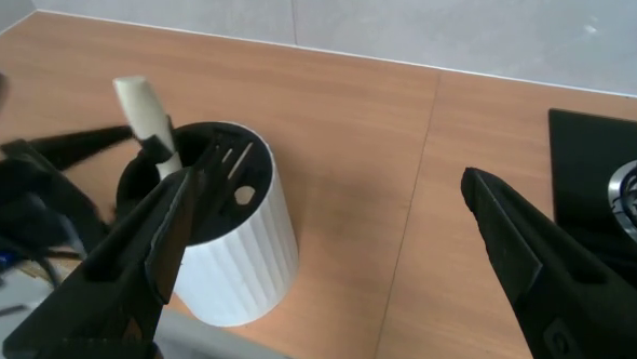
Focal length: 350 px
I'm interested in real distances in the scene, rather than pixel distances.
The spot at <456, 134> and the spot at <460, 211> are 16.7 centimeters apart.
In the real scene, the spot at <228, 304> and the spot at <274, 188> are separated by 14.6 centimeters, point to point.
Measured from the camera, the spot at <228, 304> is 38.0 centimeters away.
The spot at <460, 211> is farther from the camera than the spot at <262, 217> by 20.0 centimeters.
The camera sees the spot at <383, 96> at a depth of 71.1 centimeters.
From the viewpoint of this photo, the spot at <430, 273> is 47.5 centimeters away.
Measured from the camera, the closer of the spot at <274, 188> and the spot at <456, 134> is the spot at <274, 188>.
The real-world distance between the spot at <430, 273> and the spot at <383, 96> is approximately 37.6 centimeters.
